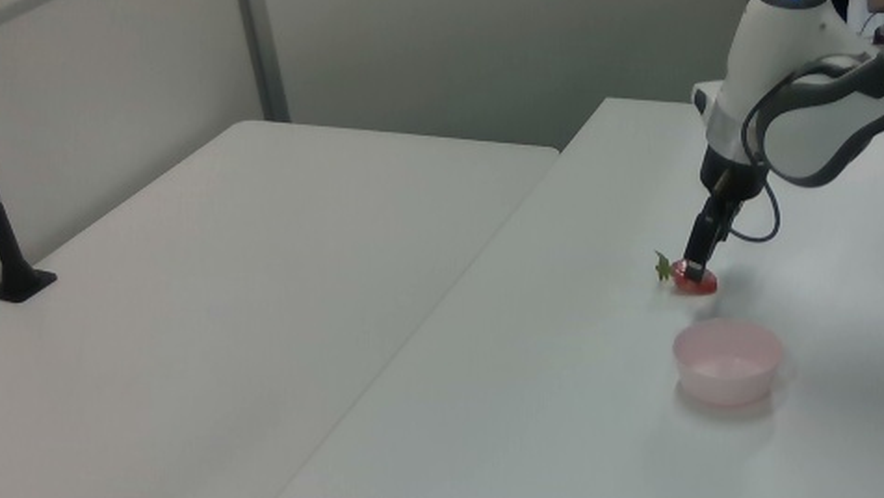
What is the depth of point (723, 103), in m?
1.20
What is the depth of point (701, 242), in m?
1.28
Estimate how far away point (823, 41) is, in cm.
111.9
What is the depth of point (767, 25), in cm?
111.6
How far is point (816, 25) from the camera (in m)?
1.11
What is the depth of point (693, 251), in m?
1.30
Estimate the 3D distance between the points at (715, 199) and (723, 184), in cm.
2.2
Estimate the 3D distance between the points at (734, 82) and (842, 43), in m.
0.12
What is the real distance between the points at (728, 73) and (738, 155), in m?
0.09
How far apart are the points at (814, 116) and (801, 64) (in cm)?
11.4
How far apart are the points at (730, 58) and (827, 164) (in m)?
0.18
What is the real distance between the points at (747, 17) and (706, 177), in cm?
19.2
